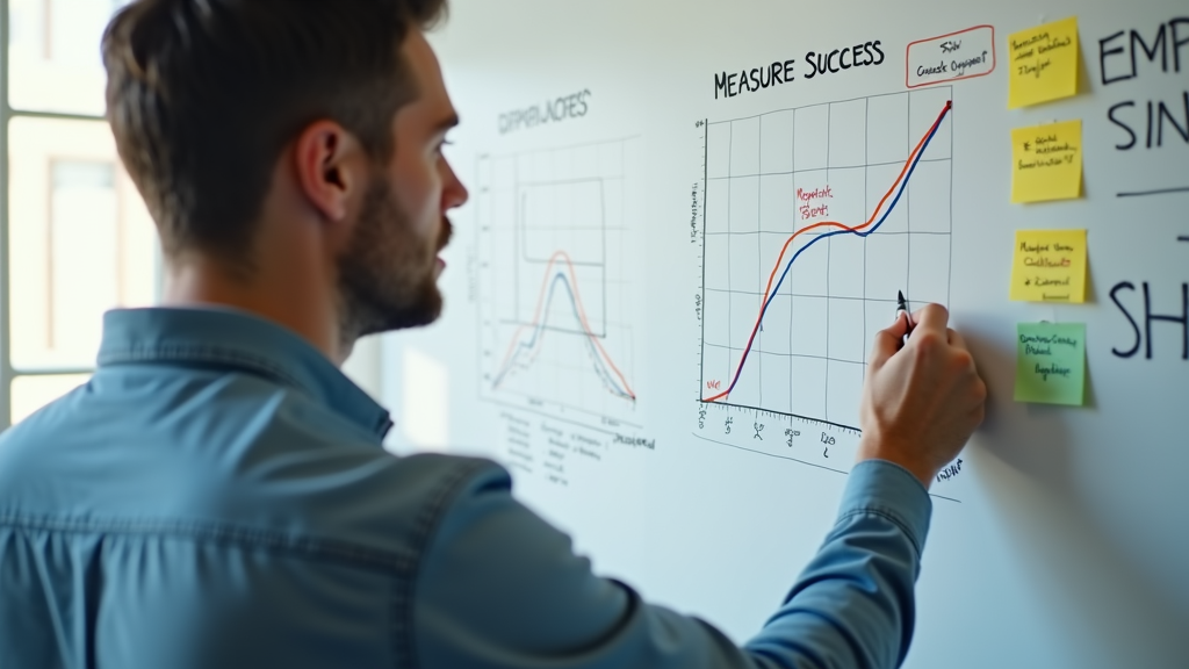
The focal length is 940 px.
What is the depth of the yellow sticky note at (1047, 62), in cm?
89.2
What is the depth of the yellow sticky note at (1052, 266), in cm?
89.6
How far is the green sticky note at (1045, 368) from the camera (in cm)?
89.9
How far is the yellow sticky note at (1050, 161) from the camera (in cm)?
89.4
